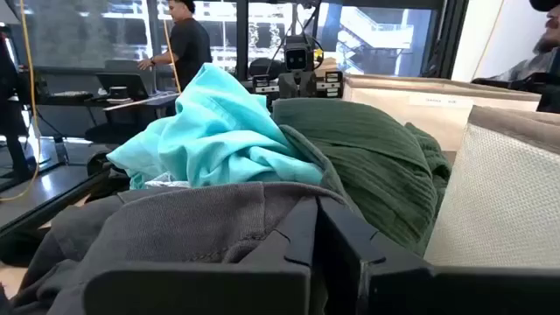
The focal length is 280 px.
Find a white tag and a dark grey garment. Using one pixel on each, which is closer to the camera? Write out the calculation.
White tag: at (421, 100), depth ≈ 43.1 cm
Dark grey garment: at (158, 224), depth ≈ 12.2 cm
Comparison: 12.2 < 43.1
Closer: dark grey garment
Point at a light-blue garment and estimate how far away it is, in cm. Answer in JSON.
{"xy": [219, 144], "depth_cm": 19.2}
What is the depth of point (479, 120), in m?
0.137
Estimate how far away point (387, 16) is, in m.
3.084
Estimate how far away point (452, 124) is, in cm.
44.4
